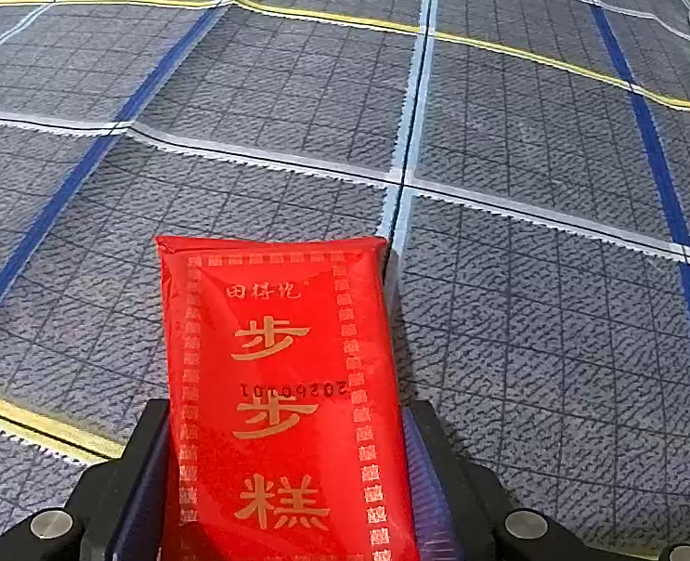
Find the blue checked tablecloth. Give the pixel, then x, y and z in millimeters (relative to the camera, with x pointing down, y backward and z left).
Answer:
(379,56), at (-96, -233, -16)

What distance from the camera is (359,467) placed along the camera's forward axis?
10.9 cm

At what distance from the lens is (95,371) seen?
0.132m

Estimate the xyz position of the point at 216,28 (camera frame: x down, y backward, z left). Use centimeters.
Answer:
(-11.7, -24.1, 5.7)

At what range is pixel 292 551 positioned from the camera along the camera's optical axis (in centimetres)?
9.9

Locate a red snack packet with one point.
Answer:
(287, 427)

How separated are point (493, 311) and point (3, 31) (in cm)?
27.4

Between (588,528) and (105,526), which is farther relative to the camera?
(588,528)

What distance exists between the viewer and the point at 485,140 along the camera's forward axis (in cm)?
20.2

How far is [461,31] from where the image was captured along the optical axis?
257mm

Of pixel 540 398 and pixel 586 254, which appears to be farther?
pixel 586 254

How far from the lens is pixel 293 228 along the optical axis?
0.549 feet

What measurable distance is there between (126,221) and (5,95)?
107mm

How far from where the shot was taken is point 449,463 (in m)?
0.098

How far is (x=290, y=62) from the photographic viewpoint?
22.4 cm

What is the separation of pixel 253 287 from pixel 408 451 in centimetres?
5.4

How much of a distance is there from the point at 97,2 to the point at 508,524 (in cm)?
30.4

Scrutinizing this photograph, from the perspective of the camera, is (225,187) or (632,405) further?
(225,187)

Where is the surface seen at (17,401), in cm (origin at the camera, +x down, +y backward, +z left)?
(3.1, -12.4, 8.1)
